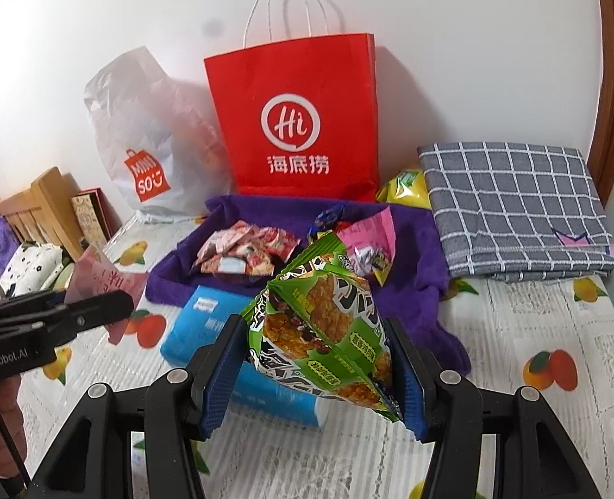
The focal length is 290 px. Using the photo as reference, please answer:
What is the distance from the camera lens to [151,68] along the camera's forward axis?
1.100 ft

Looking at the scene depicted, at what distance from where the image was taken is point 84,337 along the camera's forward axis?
30.7cm

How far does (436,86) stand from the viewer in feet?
1.22

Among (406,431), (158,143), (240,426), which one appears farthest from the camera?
(158,143)

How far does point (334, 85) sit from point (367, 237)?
0.20 meters

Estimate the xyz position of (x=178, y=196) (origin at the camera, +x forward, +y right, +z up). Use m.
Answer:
(0.446, -0.220, 0.090)

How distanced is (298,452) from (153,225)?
487 millimetres

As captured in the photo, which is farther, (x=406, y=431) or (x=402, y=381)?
(x=406, y=431)

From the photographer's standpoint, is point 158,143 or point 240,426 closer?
point 240,426

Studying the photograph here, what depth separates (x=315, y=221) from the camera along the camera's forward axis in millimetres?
394

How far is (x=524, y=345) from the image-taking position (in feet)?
0.75

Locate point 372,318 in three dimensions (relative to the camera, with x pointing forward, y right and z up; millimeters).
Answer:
(97, 23, -25)

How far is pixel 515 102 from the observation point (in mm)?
339

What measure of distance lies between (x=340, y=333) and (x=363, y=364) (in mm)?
14

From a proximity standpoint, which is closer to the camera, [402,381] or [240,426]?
[402,381]

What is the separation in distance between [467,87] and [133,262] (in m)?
0.63

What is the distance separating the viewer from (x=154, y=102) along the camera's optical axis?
0.35 meters

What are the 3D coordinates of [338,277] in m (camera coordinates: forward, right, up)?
(0.097, 0.011, -0.010)

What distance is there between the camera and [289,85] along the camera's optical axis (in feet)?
1.06

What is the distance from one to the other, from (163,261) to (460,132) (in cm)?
51.1

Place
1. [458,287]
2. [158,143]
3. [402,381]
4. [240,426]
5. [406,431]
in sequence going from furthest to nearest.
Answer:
1. [158,143]
2. [458,287]
3. [240,426]
4. [406,431]
5. [402,381]

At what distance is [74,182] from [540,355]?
1198 millimetres

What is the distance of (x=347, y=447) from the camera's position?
197 mm
